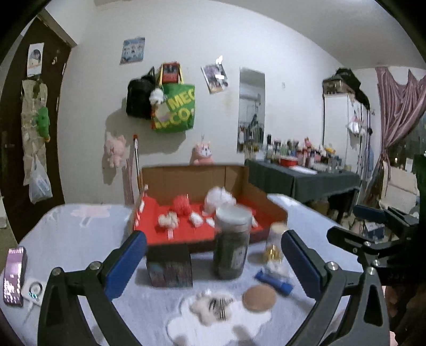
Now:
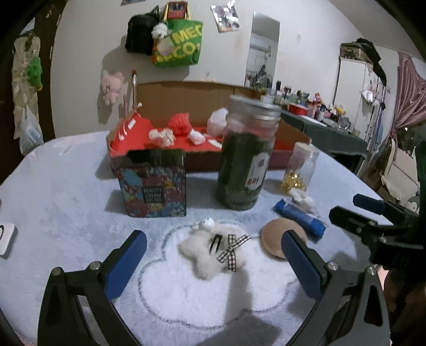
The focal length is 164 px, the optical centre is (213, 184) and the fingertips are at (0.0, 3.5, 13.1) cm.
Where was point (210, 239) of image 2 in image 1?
[209, 302]
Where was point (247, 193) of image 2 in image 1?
[233, 271]
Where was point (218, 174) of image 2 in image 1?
[213, 254]
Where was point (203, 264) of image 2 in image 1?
[205, 317]
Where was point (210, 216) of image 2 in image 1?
[208, 287]
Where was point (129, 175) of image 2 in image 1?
[154, 266]
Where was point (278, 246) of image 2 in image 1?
[254, 303]
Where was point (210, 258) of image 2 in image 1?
[209, 313]
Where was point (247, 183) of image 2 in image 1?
[232, 266]
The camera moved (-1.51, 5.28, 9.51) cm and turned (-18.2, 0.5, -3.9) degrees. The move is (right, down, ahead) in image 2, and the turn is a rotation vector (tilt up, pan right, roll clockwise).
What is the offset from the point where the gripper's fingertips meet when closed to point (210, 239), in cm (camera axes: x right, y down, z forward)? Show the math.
Match in image 1: (209, 302)
Lens distortion: too large to triangulate
Depth ≈ 14.8 cm
Right of the camera ≈ -0.2 cm
Down from the camera ≈ 5.1 cm
From the fingertips = (right, down, depth) − fingertips = (-0.2, 5.1, 14.8) − (0.0, 3.5, 13.1) = (-0.2, 1.6, 1.7) cm
Between the fingers? no
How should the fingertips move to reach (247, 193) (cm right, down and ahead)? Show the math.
Match in image 1: (233, 271)
Lens distortion: large, but it has little effect on this depth
Corrected for the turn = (233, 271) rotated by (18.2, -0.5, 3.9) degrees = (226, 213)
Parallax in x = 226 − 247 = -21 px
Pixels from centre = 226 − 213 = 13 px
Depth = (focal length × move right − pixels from centre × move ahead) ÷ parallax = (164 × (-1.51) − 13 × 9.51) ÷ (-21) = (-247.64 − 123.63) ÷ (-21) = -371.27 ÷ (-21) = 17.7 cm
Right of the camera = (x − centre x) × depth ÷ focal length = (247 − 213) × 17.7 ÷ 164 = 3.7 cm
Down from the camera = (y − centre y) × depth ÷ focal length = (193 − 184) × 17.7 ÷ 164 = 1.0 cm
From the fingertips = (right, down, depth) − fingertips = (3.7, 1.0, 17.7) − (0.0, 3.5, 13.1) = (3.7, -2.5, 4.6) cm
Between the fingers? no
